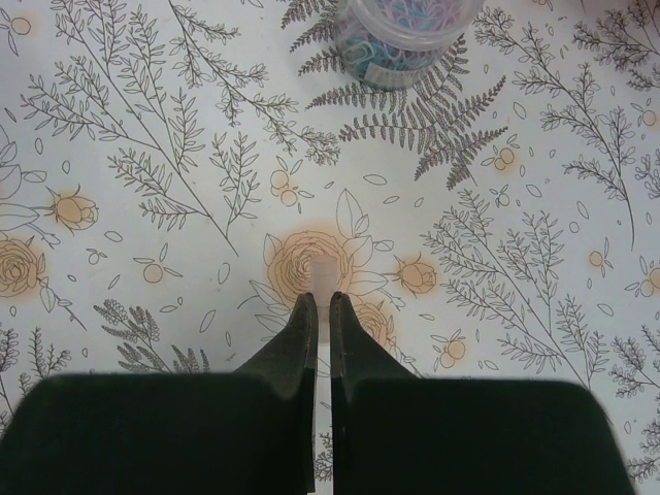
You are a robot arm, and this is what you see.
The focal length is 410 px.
### How far is pixel (596, 368) from me, looking through this camera?
It's 228 millimetres away.

### How far is pixel (316, 71) from me, looking through this camera?
It's 209 millimetres away.

### How far is pixel (330, 158) from me, looking through this camera?
It's 209 millimetres away.

### How far is pixel (490, 237) from me, looking through this camera?
It's 220 millimetres away.

### How far is pixel (260, 323) from me, looking through this camera?
It's 203 millimetres away.

